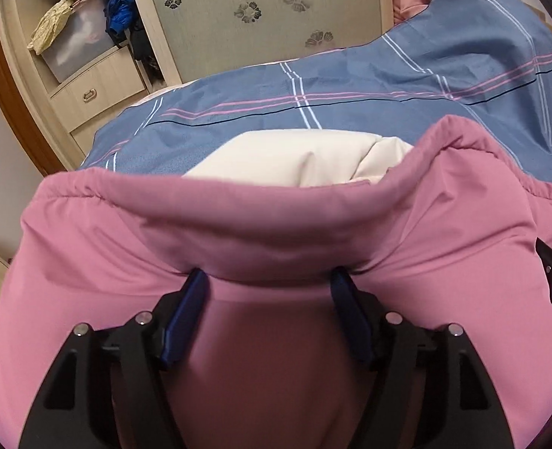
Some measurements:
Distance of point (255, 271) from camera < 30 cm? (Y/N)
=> Y
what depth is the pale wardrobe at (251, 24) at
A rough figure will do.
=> Somewhere near 53 cm.
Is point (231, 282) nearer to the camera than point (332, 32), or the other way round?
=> Point (231, 282) is closer to the camera.
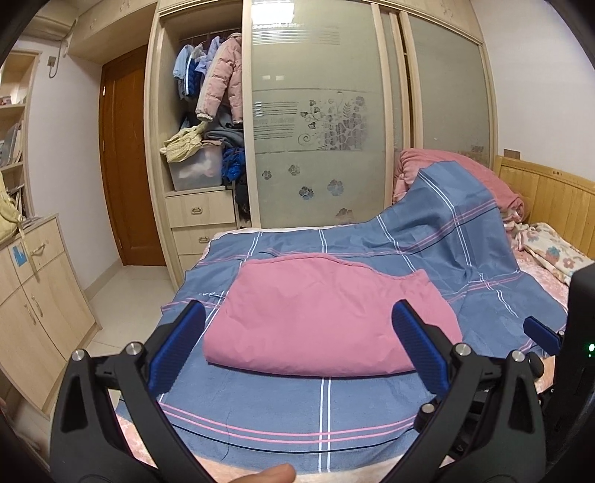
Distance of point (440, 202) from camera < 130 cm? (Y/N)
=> Y
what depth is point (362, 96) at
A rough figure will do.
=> Somewhere near 111 cm.
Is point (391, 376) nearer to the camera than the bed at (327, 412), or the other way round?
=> The bed at (327, 412) is closer to the camera.
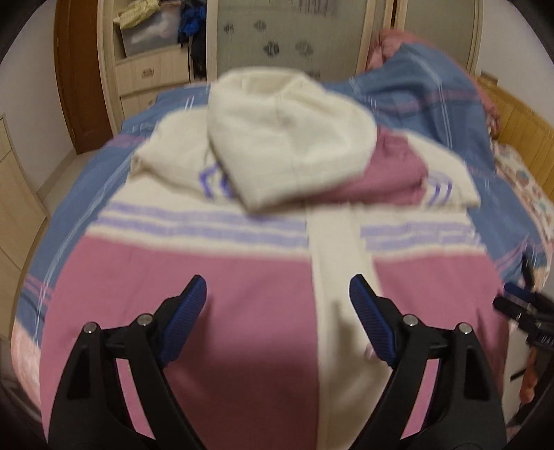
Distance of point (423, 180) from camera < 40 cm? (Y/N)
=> Y
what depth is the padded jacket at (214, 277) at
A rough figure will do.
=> Somewhere near 16 cm.
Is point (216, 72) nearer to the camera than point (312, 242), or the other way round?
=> Point (312, 242) is closer to the camera.
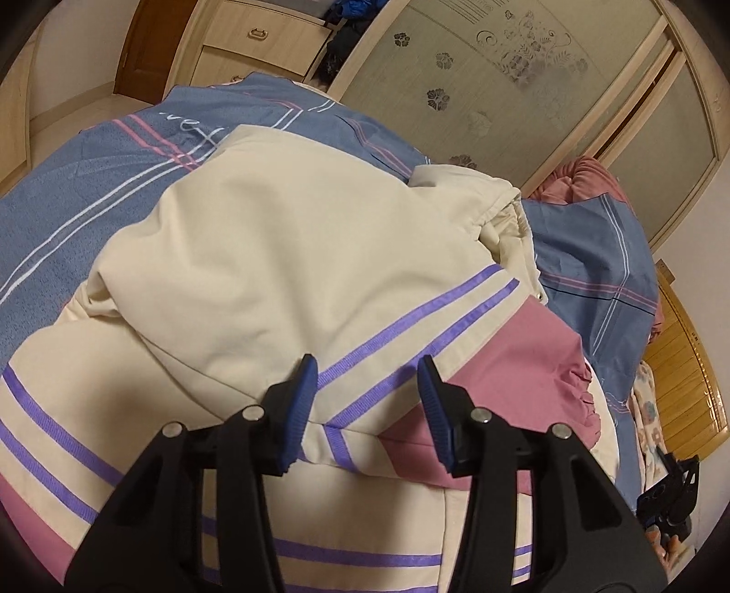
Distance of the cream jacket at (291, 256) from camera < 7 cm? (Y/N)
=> N
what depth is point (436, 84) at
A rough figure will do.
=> Somewhere near 72 cm.
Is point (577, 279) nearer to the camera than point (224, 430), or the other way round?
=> Point (224, 430) is closer to the camera.
